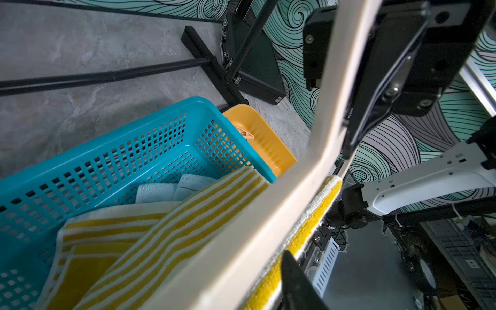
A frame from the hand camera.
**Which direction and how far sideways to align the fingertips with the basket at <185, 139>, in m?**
Close to 0.128m left.

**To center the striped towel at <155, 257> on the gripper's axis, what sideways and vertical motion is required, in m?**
Go 0.102m left and 0.096m down.

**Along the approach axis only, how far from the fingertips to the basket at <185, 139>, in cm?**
It's 28.9cm.

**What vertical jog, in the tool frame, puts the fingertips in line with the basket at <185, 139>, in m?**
Move the gripper 0.047m down.

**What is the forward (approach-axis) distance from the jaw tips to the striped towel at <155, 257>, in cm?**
The striped towel at <155, 257>: 6.7cm.

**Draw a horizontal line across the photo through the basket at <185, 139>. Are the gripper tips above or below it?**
The gripper tips appear below the basket at <185, 139> in the photo.

